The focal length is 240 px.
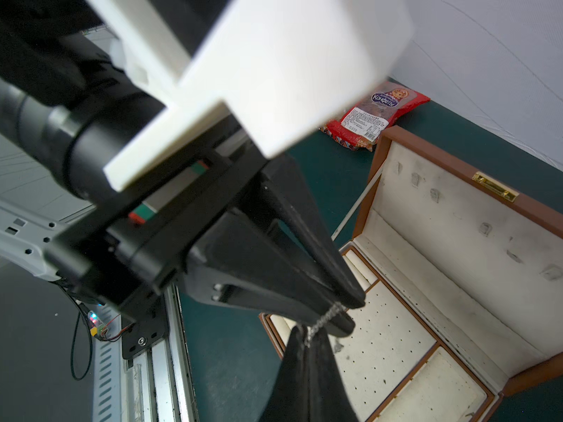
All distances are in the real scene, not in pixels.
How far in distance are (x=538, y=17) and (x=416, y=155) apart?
40.1cm

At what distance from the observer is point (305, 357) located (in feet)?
0.245

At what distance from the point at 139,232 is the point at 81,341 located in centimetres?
51.3

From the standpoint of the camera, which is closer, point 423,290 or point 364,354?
point 364,354

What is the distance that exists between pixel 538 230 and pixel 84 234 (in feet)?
0.988

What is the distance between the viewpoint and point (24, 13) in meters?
0.081

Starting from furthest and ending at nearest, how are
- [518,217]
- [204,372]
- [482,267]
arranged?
1. [204,372]
2. [482,267]
3. [518,217]

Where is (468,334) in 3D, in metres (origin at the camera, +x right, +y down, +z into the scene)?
(0.223, 0.137, 0.264)

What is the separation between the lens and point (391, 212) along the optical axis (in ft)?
1.011

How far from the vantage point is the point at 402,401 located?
247 millimetres

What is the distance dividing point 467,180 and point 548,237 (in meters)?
0.077

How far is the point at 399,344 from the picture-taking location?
0.275m

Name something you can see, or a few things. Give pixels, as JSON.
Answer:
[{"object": "jewelry chain", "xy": [323, 319]}]

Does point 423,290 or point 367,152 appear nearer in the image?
point 423,290

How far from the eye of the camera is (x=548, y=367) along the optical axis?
0.201 m

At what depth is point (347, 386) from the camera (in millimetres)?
264

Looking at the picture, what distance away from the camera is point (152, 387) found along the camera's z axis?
0.376 meters

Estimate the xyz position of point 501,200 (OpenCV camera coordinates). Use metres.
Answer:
(0.193, -0.008, 0.189)
